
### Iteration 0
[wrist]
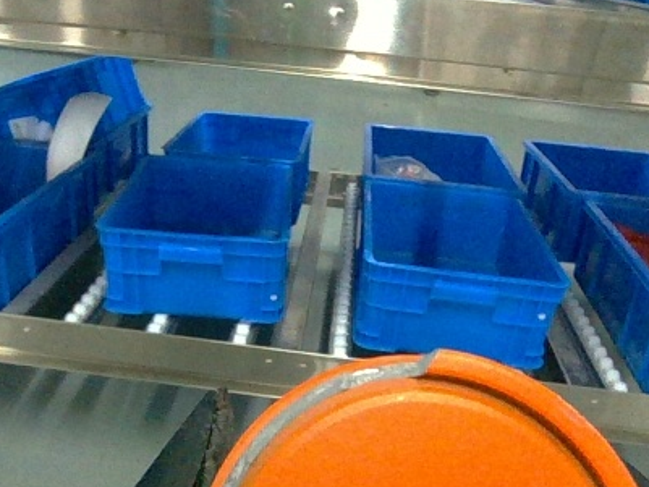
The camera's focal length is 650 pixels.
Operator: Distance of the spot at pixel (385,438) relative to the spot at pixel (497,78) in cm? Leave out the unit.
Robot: 77.3
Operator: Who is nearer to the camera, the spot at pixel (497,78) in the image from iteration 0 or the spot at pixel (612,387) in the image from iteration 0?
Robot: spot at pixel (497,78) in the image from iteration 0
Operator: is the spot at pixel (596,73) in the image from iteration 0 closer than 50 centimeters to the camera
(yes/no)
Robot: No

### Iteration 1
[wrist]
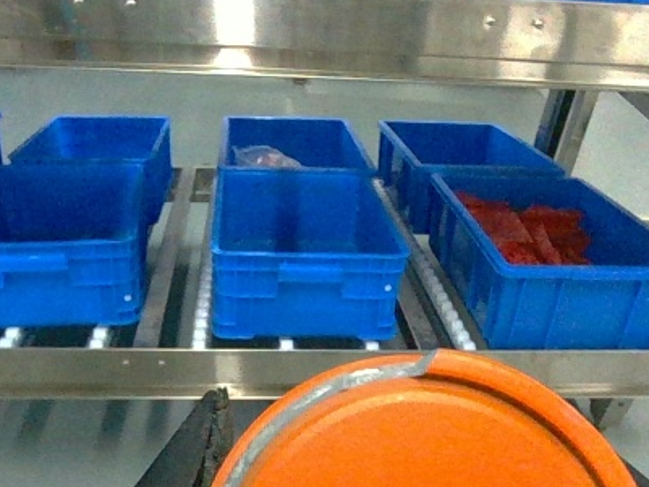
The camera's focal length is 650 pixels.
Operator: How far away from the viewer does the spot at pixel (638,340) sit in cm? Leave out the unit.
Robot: 115.4
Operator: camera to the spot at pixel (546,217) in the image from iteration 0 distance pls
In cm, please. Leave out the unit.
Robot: 160.4
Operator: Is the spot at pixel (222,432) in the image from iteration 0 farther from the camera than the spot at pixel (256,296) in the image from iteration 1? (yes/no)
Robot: No

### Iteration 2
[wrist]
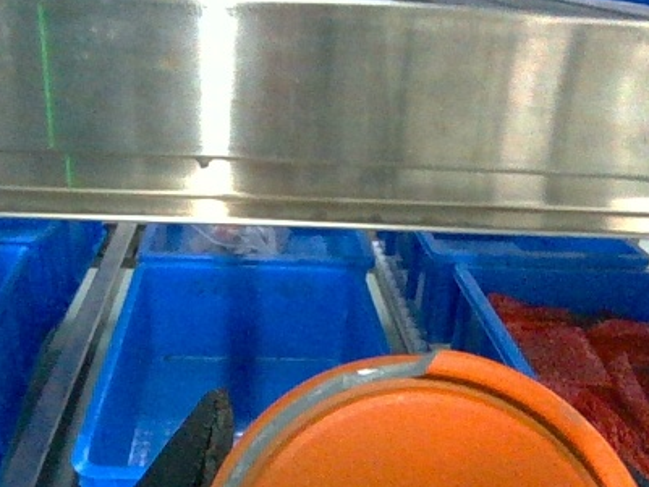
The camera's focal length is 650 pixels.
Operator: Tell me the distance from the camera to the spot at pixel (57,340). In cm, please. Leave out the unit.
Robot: 103.5
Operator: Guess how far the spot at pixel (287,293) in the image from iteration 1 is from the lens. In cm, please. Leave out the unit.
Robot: 106.5
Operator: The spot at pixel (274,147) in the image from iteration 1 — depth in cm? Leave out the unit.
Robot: 185.5
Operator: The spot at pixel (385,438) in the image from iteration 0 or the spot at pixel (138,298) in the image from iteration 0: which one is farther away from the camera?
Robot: spot at pixel (138,298) in the image from iteration 0
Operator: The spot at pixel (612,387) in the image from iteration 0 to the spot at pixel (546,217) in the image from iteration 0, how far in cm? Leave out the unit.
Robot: 59.5
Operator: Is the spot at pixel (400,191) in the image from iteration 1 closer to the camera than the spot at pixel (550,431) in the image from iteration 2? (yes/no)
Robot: No
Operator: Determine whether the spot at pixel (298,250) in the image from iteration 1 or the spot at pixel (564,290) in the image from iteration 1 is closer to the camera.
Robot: spot at pixel (564,290) in the image from iteration 1
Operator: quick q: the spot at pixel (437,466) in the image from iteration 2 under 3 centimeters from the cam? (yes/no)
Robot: No
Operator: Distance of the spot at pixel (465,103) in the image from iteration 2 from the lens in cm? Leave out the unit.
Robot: 30.0
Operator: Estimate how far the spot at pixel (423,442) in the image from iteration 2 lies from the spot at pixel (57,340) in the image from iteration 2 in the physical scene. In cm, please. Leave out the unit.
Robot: 108.3
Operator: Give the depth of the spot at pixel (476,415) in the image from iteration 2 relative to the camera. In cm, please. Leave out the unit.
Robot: 6.1
